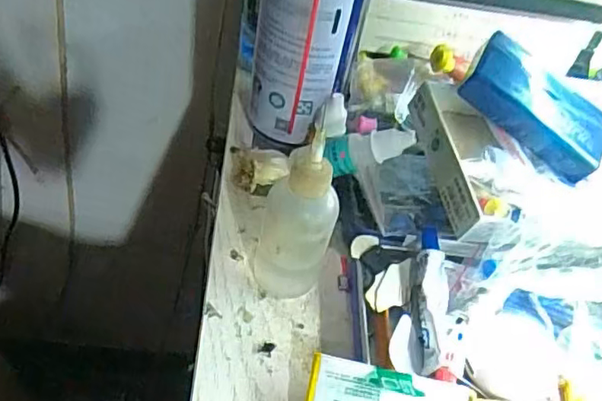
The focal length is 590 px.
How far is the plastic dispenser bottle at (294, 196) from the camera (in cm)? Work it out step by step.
Opposite edges: (334, 94), (276, 298)
Physical span ≈ 10.7 cm
Span in pixels = √((334 − 276)² + (298 − 94)²) = 212 px
Depth = focal length × physical span ÷ span in pixels = 590 × 10.7 ÷ 212 = 29.8 cm
